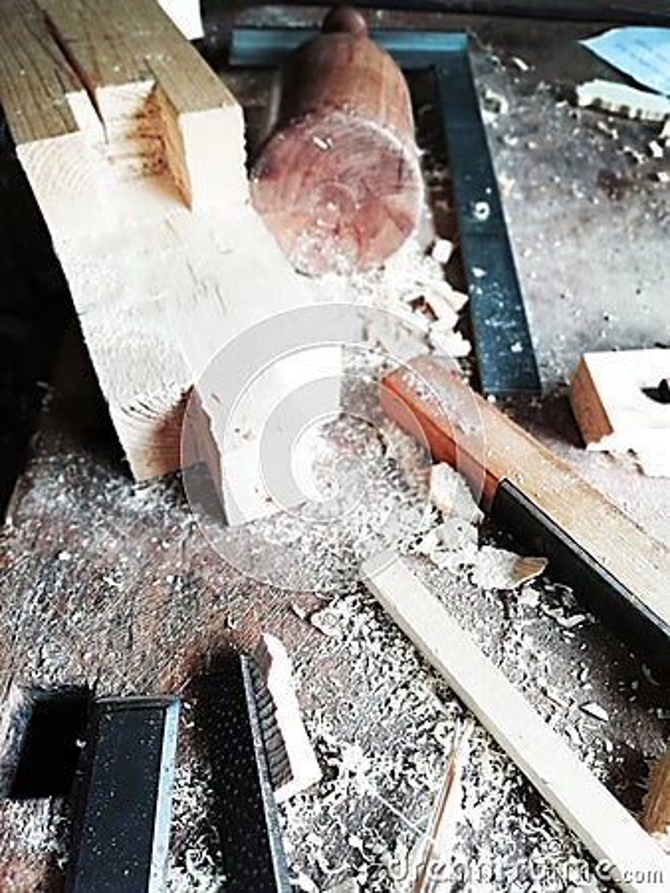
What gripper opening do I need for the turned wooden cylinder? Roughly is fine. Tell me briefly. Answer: That'd be about 0.08 meters.
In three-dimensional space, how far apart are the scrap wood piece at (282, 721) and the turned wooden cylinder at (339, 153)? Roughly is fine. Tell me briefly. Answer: I'd say 0.29 meters.
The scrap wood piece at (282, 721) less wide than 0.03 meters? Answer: yes
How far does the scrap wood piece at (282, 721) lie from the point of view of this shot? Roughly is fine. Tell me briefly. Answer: 0.52 meters or so.
